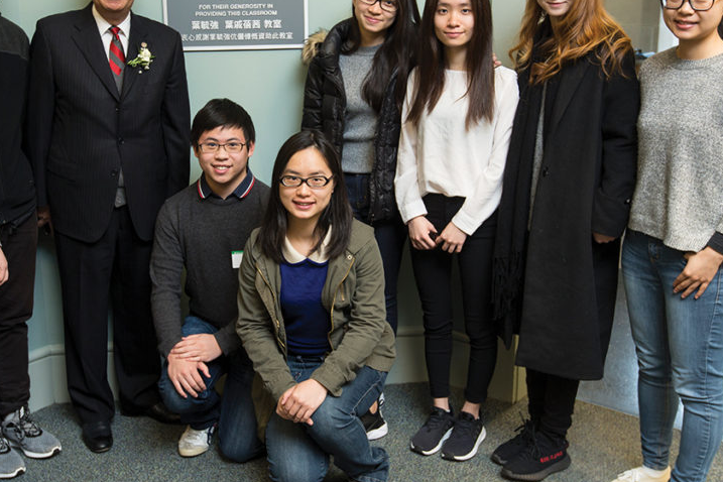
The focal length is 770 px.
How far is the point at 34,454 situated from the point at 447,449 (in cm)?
138

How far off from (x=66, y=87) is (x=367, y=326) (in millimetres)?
1211

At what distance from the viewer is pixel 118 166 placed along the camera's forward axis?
95.7 inches

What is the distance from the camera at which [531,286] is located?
2.29m

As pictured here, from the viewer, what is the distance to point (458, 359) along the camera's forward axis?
3.08m

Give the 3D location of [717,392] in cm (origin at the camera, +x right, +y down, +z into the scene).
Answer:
(94, 40, 213)

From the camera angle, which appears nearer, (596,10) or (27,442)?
(596,10)

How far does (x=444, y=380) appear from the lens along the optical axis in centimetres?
268

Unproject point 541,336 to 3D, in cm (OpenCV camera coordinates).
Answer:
(52, 27, 229)

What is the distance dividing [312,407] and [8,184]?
116cm

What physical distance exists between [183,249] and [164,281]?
0.12 metres

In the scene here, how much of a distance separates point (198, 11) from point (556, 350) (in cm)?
168

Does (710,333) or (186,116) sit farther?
(186,116)

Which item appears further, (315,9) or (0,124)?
(315,9)

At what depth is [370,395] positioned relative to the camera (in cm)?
231

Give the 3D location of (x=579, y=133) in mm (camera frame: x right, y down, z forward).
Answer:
(595, -296, 2148)

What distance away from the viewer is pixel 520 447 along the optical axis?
2.54m

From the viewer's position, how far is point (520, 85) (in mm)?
2322

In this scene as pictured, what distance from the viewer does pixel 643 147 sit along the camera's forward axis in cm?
210

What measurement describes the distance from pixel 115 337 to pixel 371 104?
49.5 inches

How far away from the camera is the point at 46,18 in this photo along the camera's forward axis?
2.36 meters
